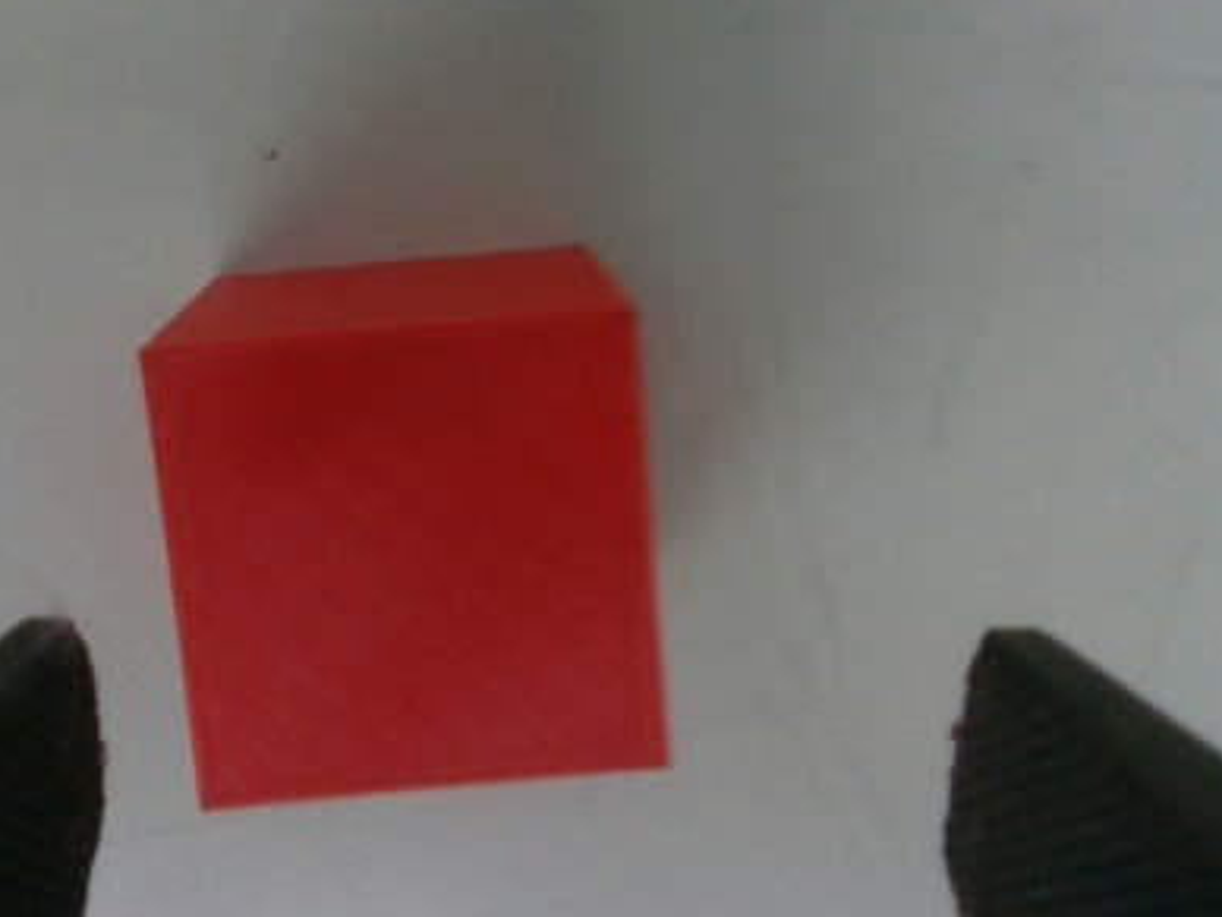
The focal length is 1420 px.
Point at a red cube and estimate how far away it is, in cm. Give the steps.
Location: (398, 524)
Opposite edges: (167, 546), (650, 502)
Apparent size = sqrt((650 - 167)**2 + (546 - 502)**2) = 485 px
Real size ~ 4.8 cm
Depth = focal length * real size / apparent size = 1420 * 4.8 / 485 = 14.1 cm
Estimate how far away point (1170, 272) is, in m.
0.183
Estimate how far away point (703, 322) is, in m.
0.183
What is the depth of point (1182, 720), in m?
0.194
